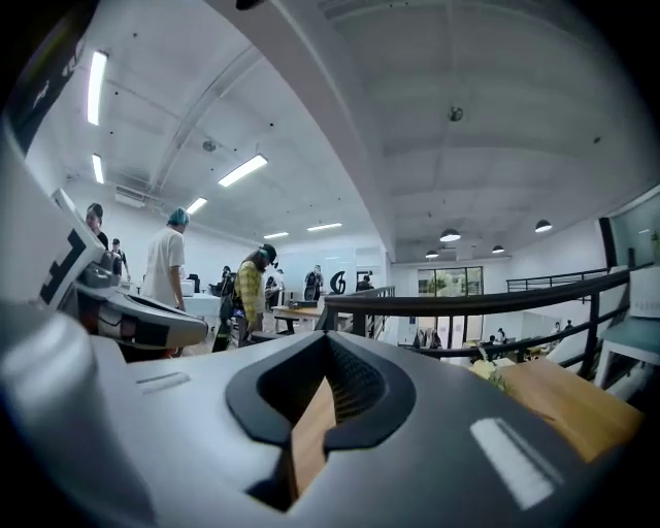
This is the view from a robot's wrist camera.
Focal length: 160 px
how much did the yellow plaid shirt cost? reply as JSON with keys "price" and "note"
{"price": null, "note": "can't tell the shirt's price from a photo"}
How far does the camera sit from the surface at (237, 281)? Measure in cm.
136
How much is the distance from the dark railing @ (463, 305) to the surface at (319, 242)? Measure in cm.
606
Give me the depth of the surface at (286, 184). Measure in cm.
403
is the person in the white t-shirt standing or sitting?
standing up
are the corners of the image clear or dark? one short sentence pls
The corners are dark, with heavy fisheye-style vignetting.
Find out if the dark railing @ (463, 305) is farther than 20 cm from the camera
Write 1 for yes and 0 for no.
1
